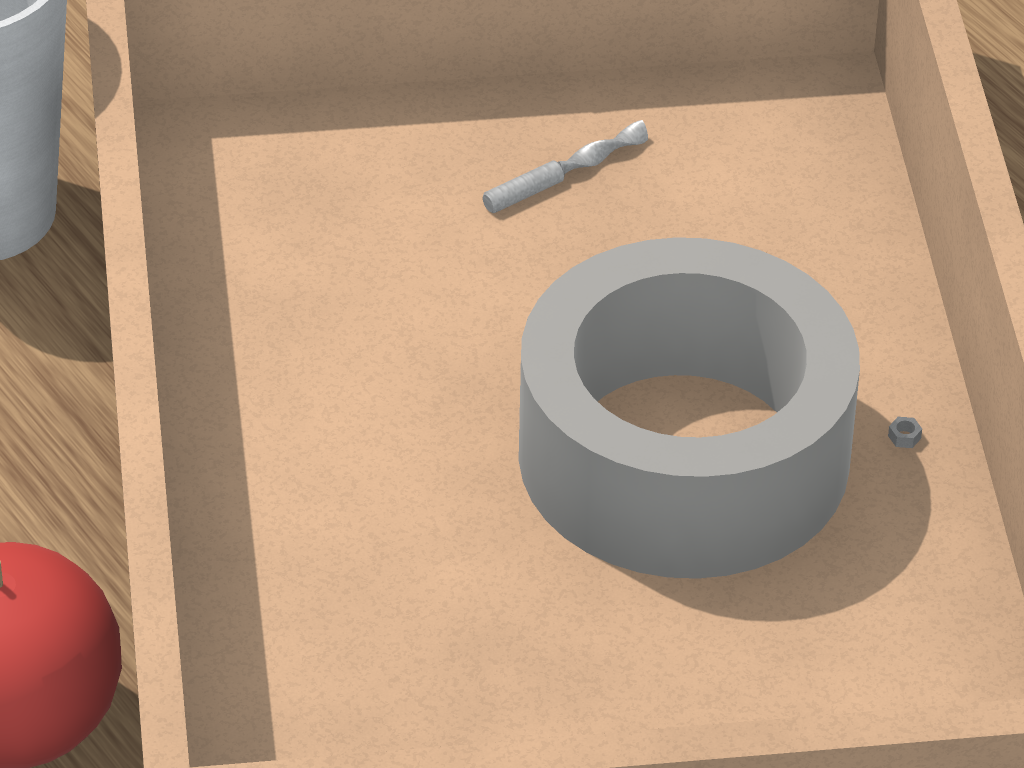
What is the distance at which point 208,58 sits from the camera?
5.000 ft

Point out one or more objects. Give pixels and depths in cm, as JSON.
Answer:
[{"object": "nut", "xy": [907, 427], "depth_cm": 142.1}]

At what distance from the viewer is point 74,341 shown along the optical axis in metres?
1.45

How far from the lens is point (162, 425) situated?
4.655 ft

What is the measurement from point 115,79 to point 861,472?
28.5cm

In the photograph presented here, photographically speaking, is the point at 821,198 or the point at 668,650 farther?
the point at 821,198

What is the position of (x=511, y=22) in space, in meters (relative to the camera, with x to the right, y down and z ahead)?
(0.000, -0.131, 1.529)

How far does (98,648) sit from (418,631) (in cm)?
11.7

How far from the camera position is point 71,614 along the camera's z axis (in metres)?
1.28

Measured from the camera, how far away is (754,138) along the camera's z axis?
1525 millimetres

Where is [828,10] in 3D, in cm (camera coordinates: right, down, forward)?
(11.5, -13.6, 154.3)

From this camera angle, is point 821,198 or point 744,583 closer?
point 744,583

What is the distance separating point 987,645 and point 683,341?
154 mm

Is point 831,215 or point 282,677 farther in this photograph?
point 831,215

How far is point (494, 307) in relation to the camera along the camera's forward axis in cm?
146.1

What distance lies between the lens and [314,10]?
1514mm

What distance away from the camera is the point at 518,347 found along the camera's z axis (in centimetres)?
144.8

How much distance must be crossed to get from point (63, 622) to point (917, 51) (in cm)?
38.9
